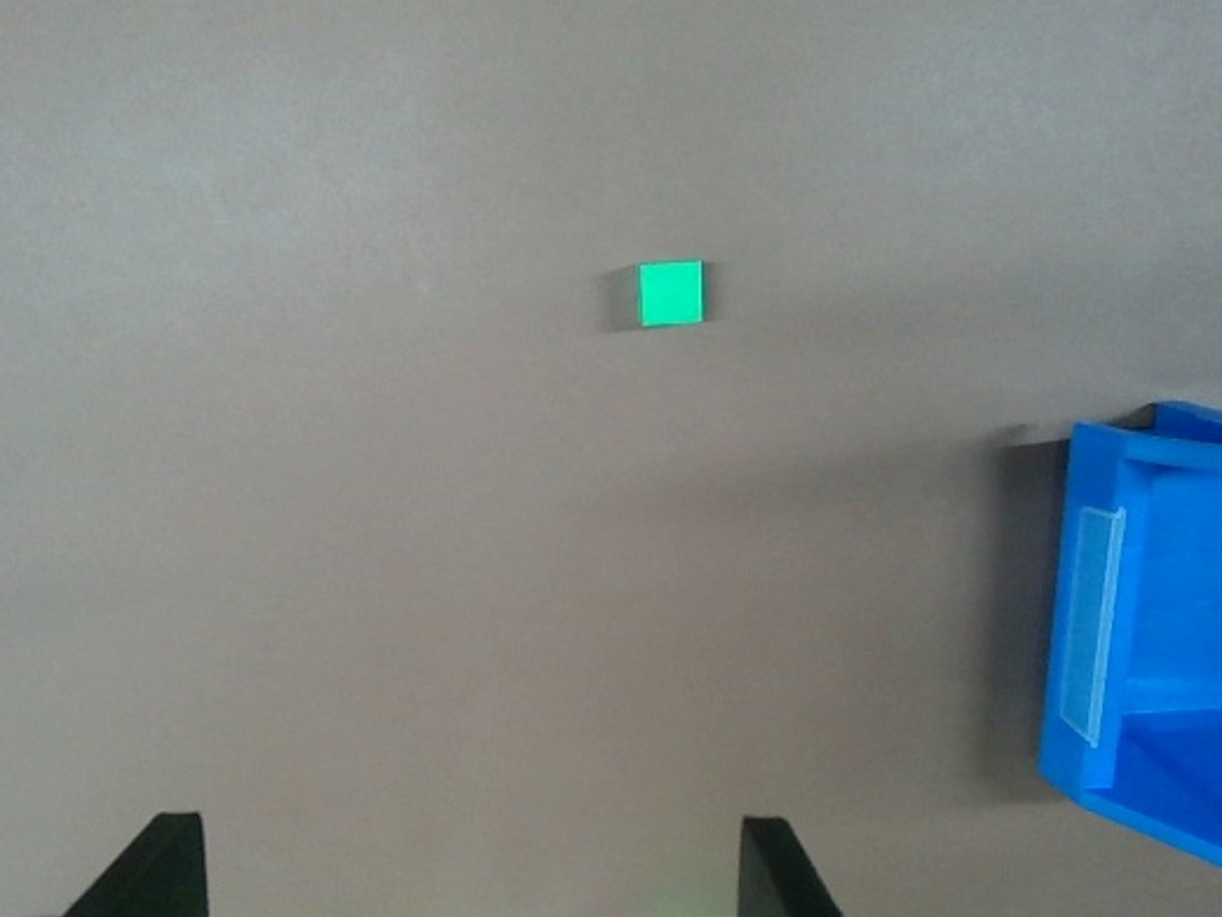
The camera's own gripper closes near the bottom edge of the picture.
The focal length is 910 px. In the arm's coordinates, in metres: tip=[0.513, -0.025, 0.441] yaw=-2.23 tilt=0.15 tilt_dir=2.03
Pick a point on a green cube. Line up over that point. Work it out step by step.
Green cube: at (669, 282)
Where the gripper would land: (560, 483)
Gap right in the image ≈ 0.064 m
Gap up in the image ≈ 0.119 m
Image right, in the arm's axes = (cos(yaw), sin(yaw)) = (cos(-2.23), sin(-2.23)) = (-0.612, -0.790)
Image up, in the arm's axes = (-sin(yaw), cos(yaw)) = (0.790, -0.612)
Move = gap right * image right + gap up * image up = 0.064 * (-0.612, -0.790) + 0.119 * (0.790, -0.612) = (0.055, -0.123) m
Target = tip + move = (0.513, -0.025) + (0.055, -0.123) = (0.568, -0.148) m
Length of the move = sqrt(0.055^2 + (-0.123)^2) = 0.135 m
Lined up to begin with (within 0.02 m)? 0.135 >= 0.02, so no
